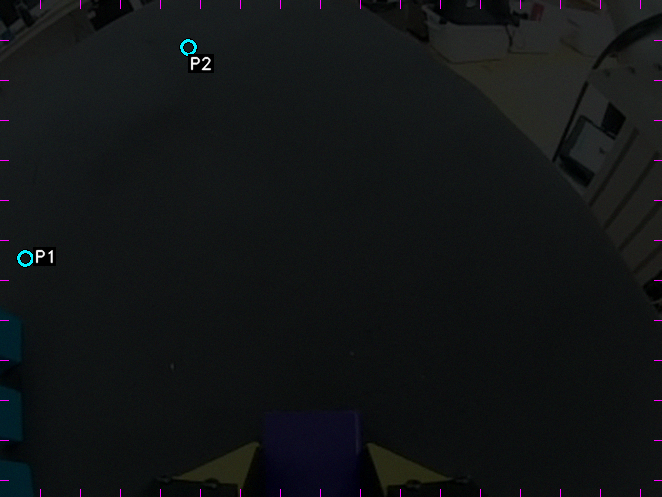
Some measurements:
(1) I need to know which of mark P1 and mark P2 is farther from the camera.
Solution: Mark P2
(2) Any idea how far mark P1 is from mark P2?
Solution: 0.250 m
